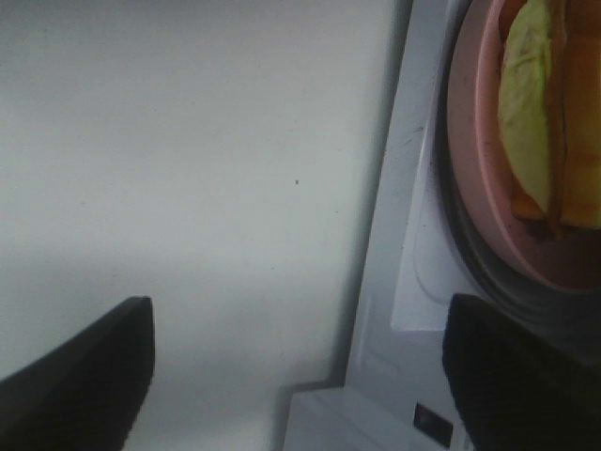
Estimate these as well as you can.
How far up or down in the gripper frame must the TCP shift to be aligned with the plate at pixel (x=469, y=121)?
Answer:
3.2 centimetres up
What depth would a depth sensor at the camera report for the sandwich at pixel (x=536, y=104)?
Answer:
25.4 centimetres
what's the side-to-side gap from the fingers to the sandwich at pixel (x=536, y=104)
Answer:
13.0 centimetres to the right
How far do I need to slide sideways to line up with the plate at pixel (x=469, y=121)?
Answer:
8.0 centimetres to the right
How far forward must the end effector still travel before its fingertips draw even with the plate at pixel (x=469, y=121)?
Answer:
11.4 centimetres
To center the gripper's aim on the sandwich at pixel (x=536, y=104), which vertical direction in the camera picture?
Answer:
Up
